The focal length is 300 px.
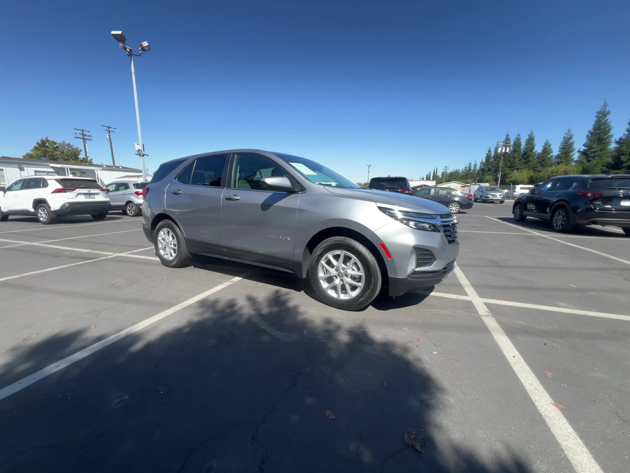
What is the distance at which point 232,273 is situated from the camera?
493cm

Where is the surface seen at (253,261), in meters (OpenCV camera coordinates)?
(-0.84, 0.34, 4.13)

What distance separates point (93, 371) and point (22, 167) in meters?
40.1

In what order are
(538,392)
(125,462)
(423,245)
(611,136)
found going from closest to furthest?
1. (125,462)
2. (538,392)
3. (423,245)
4. (611,136)

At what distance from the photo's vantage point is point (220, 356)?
8.57 ft

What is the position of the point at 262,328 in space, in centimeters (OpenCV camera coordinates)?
(-54, 95, 311)

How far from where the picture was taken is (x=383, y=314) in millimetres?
3482

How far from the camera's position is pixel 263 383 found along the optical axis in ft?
7.50

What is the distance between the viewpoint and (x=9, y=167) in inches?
1165

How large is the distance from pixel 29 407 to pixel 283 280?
3000mm

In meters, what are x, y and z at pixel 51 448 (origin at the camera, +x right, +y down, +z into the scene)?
(-1.50, 1.21, 1.72)

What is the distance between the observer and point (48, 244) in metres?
7.25

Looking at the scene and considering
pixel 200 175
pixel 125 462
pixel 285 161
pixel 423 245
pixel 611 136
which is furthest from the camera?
pixel 611 136

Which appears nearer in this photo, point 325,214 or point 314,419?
point 314,419

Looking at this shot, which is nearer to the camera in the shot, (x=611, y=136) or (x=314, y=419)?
(x=314, y=419)

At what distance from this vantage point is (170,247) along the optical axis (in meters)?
5.17

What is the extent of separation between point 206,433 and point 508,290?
4.25 meters

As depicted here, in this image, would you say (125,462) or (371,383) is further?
(371,383)

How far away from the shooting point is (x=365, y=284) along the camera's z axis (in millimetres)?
3326

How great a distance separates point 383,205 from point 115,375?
9.35 feet

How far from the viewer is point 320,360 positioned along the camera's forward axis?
2.57 metres

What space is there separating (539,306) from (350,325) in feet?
8.20

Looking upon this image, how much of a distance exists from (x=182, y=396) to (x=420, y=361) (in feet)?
6.24
